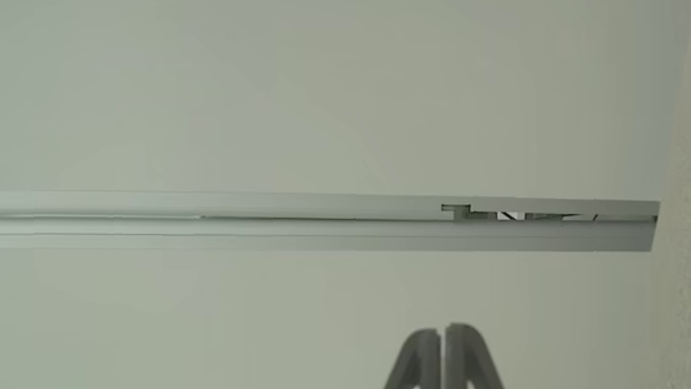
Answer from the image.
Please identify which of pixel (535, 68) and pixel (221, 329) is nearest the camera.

pixel (535, 68)

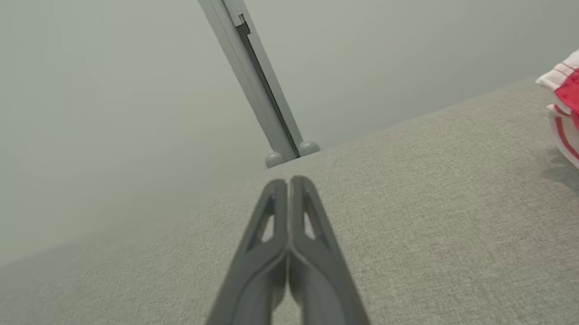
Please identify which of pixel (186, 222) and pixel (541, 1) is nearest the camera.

pixel (186, 222)

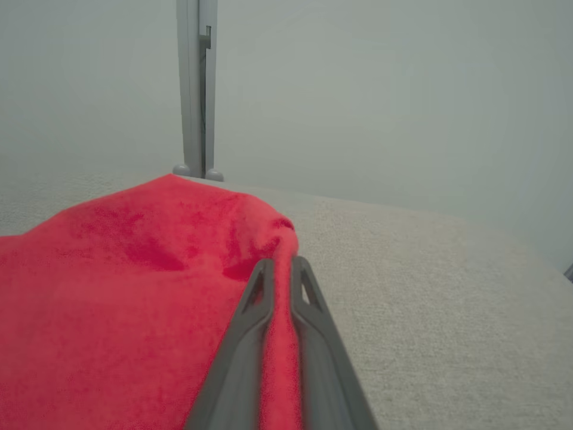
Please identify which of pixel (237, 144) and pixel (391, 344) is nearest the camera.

pixel (391, 344)

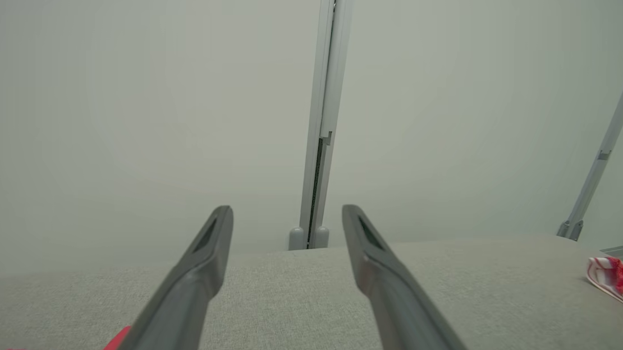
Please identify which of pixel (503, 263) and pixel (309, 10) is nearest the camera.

pixel (503, 263)

